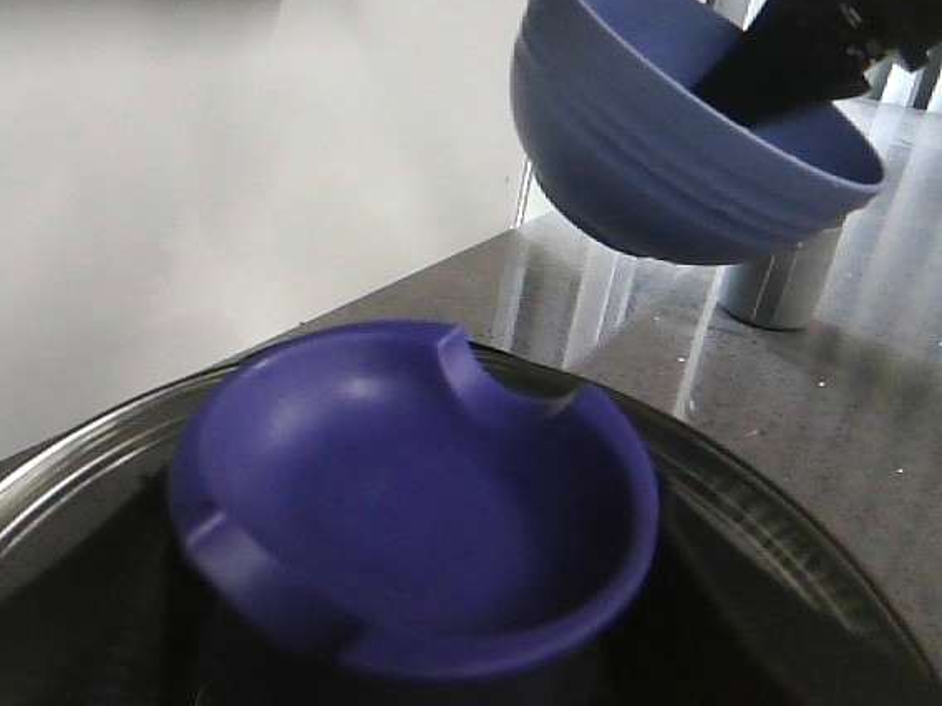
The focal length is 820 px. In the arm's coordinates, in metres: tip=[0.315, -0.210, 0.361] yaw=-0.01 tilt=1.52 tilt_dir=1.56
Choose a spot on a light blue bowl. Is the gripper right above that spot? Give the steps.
Light blue bowl: at (664, 179)
Going straight down, the gripper lands at: (409, 507)
Offset right in the picture ~ 0.081 m
Offset up in the picture ~ 0.154 m
Picture right, in the arm's axes = (cos(yaw), sin(yaw)) = (cos(-0.01), sin(-0.01)) = (1.000, -0.010)
Picture up, in the arm's axes = (-sin(yaw), cos(yaw)) = (0.010, 1.000)
Move = offset right * picture right + offset up * picture up = 0.081 * (1.000, -0.010) + 0.154 * (0.010, 1.000) = (0.083, 0.153) m
Target = tip + move = (0.315, -0.210) + (0.083, 0.153) = (0.398, -0.057) m
Distance to move = sqrt(0.083**2 + 0.153**2) = 0.174 m
Lined up (within 0.02 m)? 0.174 >= 0.02, so no
